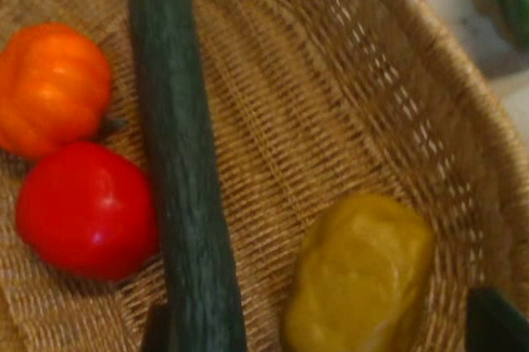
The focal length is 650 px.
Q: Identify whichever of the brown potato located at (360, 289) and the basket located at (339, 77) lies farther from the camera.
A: I think the basket.
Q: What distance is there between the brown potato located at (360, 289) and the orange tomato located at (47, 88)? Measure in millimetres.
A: My estimate is 189 mm.
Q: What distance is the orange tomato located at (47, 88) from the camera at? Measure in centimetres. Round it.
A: I'd say 35 cm.
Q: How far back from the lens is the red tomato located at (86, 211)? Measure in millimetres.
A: The camera is 328 mm from the red tomato located at (86, 211).
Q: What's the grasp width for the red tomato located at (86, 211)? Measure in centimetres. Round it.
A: I'd say 8 cm.
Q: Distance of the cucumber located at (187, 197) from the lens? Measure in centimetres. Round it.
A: Estimated at 33 cm.
